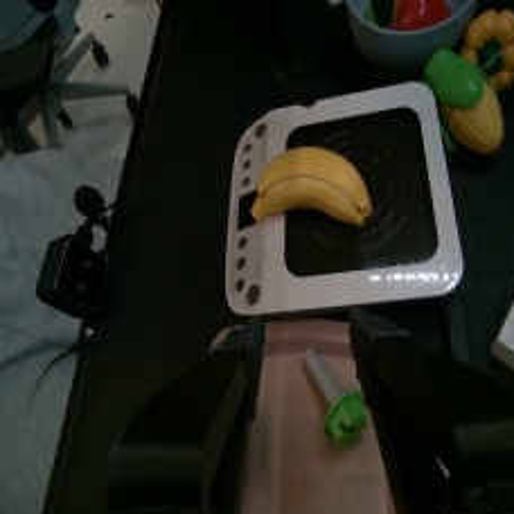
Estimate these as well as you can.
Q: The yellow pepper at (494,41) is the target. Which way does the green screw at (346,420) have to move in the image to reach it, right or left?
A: Right
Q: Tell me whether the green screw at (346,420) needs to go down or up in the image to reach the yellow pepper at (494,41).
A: Up
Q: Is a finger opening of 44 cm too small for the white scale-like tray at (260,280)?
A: No
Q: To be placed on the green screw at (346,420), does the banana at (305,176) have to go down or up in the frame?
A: Down
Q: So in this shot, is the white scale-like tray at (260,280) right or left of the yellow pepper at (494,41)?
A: Left
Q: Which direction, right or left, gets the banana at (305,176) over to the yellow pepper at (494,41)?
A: Right
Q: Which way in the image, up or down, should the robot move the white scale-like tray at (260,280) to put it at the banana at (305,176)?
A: Up
